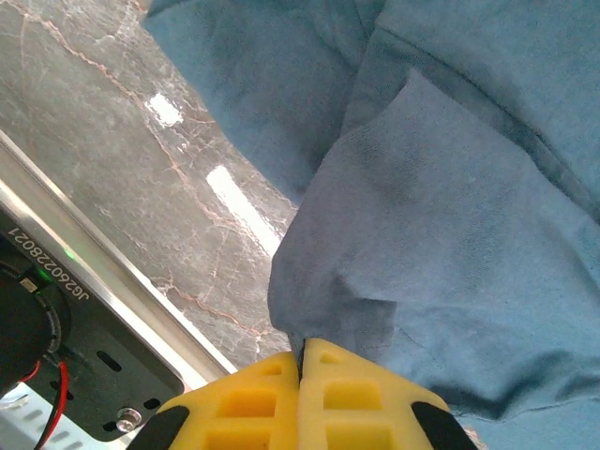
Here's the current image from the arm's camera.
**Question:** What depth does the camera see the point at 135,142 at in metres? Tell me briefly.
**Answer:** The camera sees the point at 135,142 at a depth of 0.155m.

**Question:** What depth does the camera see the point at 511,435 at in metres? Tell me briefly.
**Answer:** The camera sees the point at 511,435 at a depth of 0.192m.

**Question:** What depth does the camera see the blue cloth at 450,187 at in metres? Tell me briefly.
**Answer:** The camera sees the blue cloth at 450,187 at a depth of 0.143m.

